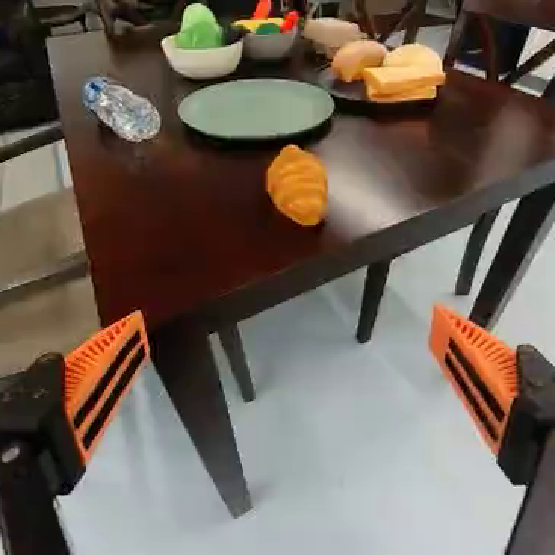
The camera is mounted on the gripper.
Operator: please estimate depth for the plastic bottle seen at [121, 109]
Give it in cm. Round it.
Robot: 50 cm
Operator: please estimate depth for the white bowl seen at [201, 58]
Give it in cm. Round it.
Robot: 70 cm
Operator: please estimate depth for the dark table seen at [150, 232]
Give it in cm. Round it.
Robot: 38 cm
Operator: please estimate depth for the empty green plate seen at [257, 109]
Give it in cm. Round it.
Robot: 61 cm
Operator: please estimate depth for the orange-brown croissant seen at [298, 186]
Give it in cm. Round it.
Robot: 38 cm
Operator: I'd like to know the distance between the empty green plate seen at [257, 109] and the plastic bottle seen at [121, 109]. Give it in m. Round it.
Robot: 0.21 m
